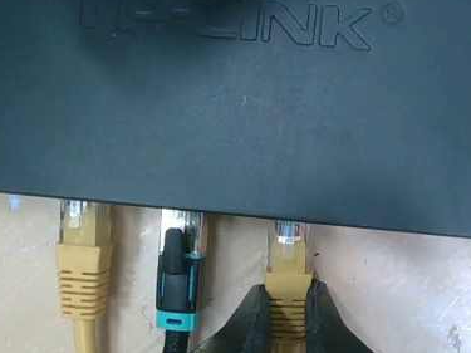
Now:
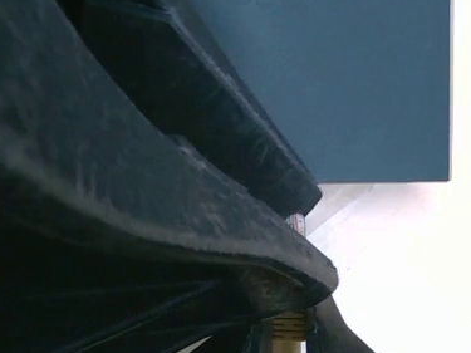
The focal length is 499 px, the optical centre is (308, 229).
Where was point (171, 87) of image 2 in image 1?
moved
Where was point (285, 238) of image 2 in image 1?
moved
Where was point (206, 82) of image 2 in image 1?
moved
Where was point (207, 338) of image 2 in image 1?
on the gripper
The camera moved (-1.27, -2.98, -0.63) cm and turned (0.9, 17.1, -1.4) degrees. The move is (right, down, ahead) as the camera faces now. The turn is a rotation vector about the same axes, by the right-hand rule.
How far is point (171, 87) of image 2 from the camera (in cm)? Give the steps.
In image 1: it moved, so can't triangulate
Depth ≈ 8.7 cm
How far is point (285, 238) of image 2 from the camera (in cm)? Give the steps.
In image 1: it moved, so can't triangulate
Depth ≈ 8.4 cm
